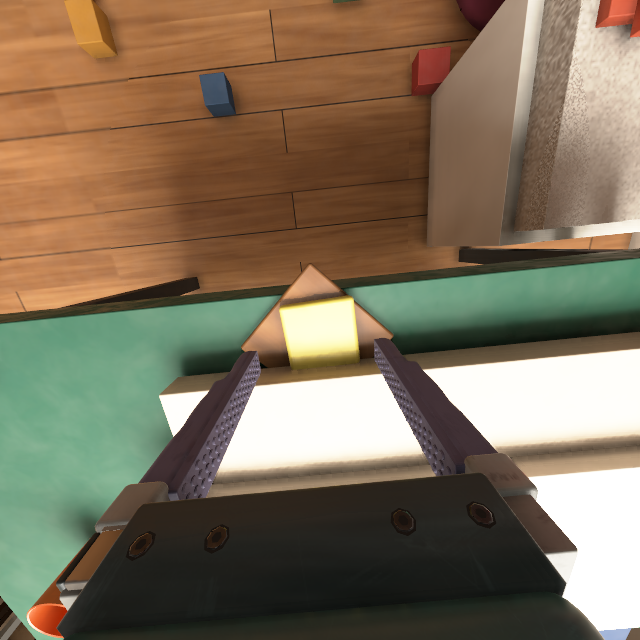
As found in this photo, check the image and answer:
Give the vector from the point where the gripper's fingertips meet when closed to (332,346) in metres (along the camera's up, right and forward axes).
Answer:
(-0.003, 0.015, 0.079)

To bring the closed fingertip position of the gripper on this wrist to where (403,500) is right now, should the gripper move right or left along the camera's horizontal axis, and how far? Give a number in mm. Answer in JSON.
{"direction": "right", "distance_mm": 20}

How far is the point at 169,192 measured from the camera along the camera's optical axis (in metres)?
0.890

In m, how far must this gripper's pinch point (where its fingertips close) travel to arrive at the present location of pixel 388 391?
0.109

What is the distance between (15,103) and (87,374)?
1234 mm

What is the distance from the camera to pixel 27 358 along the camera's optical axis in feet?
0.857

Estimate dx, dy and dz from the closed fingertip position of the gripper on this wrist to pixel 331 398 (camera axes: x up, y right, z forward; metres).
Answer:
(-0.054, 0.014, 0.070)

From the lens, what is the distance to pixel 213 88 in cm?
74.4

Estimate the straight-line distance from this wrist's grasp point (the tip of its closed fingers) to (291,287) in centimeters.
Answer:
9.5

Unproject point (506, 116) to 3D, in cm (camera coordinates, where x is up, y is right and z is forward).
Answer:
(45.2, 41.4, 52.3)

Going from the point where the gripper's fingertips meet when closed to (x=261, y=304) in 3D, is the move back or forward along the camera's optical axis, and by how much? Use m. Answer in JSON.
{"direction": "forward", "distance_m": 0.081}

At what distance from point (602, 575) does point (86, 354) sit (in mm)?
665

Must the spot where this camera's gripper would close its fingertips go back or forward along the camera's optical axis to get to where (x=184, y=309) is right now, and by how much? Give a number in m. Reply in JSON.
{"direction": "forward", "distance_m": 0.081}

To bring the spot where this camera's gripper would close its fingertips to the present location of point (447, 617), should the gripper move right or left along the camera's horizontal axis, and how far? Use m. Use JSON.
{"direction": "right", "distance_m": 0.021}

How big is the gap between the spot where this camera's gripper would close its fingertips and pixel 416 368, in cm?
6.9

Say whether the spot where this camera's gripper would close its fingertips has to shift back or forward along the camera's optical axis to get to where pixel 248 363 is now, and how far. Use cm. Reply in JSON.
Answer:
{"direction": "back", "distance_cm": 2.1}

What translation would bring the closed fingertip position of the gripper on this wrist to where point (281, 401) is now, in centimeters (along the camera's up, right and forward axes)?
(-5.7, -3.6, 7.0)

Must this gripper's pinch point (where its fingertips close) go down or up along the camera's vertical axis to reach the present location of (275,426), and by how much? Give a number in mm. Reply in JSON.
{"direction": "down", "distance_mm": 86}

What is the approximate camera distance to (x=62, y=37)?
2.477 feet

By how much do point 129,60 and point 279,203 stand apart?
0.634 m
